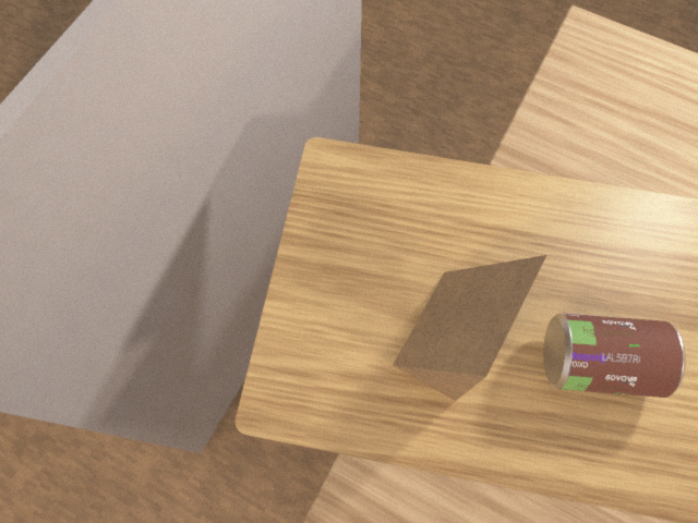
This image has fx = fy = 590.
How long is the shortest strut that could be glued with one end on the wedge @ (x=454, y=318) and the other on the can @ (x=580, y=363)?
1.7 inches
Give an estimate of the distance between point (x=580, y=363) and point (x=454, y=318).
4.8 inches
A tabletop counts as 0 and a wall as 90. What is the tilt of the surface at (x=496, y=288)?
63°
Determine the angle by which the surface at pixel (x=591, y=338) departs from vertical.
81°
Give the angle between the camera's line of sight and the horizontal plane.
69°
